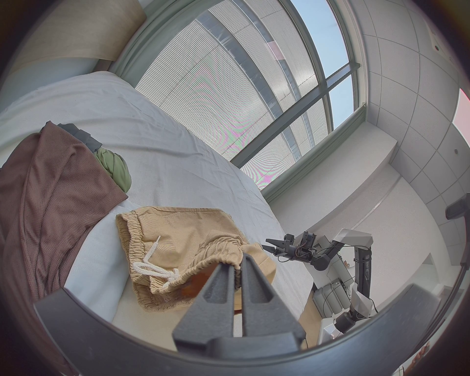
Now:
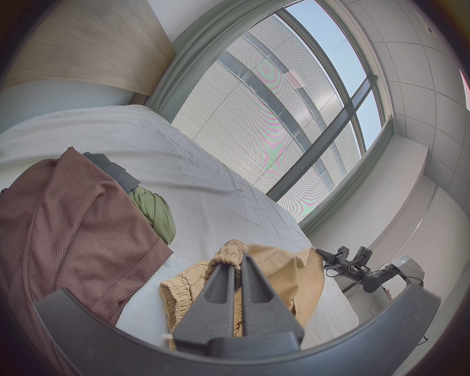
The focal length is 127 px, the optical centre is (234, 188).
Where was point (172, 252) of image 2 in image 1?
[127, 196]
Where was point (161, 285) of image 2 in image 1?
[117, 217]
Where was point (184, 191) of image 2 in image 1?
[142, 152]
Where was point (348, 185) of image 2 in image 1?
[310, 159]
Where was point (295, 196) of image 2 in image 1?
[258, 164]
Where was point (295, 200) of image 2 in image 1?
[258, 166]
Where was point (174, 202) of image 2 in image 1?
[132, 161]
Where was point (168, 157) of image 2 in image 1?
[128, 122]
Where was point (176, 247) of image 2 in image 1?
[132, 196]
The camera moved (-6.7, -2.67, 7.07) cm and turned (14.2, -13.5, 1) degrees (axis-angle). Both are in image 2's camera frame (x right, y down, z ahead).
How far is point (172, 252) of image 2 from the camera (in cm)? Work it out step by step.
Same point in image 1: (127, 196)
Lens distortion: too large to triangulate
Estimated depth ≈ 18.8 cm
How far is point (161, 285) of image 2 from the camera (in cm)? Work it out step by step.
Same point in image 1: (117, 217)
Lens distortion: too large to triangulate
Estimated depth ≈ 12.4 cm
